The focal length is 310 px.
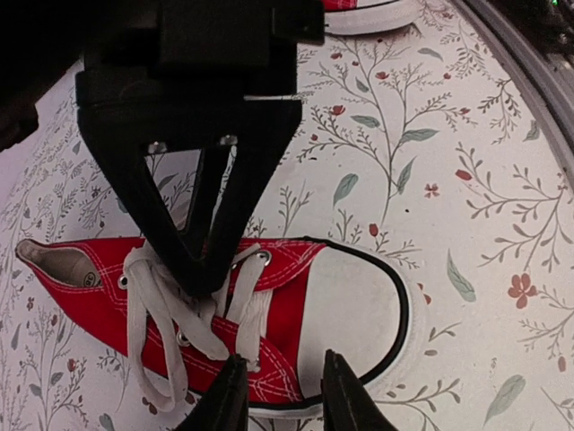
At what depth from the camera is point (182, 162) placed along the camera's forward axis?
25.2cm

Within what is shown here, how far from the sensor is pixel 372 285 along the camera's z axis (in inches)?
4.43

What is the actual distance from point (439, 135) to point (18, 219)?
51.2cm

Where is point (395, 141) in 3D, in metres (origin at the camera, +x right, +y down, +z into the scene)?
(0.077, -0.048, 0.198)

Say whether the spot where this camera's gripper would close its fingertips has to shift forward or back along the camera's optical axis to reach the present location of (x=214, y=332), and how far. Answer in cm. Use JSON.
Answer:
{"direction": "forward", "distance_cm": 2.9}

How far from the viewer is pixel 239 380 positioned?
8.2cm

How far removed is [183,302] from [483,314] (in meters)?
0.148

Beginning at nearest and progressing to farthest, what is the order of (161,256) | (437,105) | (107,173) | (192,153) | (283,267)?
1. (107,173)
2. (161,256)
3. (283,267)
4. (437,105)
5. (192,153)

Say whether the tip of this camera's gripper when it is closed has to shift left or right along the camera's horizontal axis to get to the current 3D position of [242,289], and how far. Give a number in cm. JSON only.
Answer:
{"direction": "left", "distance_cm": 1.9}

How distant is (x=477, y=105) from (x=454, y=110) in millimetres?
22

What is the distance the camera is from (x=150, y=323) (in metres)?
0.123

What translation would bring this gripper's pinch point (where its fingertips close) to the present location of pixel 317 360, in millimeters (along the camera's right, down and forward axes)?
(13, 5, 14)

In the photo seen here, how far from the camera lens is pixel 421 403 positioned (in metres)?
0.119

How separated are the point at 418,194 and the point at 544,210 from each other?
8.6cm

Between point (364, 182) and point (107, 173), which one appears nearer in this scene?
point (107, 173)

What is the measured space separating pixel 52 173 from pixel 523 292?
51.3cm

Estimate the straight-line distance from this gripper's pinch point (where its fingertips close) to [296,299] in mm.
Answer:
33

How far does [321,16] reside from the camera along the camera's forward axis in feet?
0.234

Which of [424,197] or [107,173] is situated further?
[424,197]

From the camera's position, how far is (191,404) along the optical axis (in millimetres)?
150

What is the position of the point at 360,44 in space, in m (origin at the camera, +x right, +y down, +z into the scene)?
(0.075, -0.166, 0.267)

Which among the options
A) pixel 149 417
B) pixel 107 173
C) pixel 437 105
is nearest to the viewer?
pixel 107 173

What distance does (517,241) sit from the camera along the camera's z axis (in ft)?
0.458

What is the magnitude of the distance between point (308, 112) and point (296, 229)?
0.103 metres

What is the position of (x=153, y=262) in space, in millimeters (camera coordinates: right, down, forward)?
(-60, 23, 130)

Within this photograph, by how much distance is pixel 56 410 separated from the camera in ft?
0.548

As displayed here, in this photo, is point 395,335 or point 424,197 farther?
point 424,197
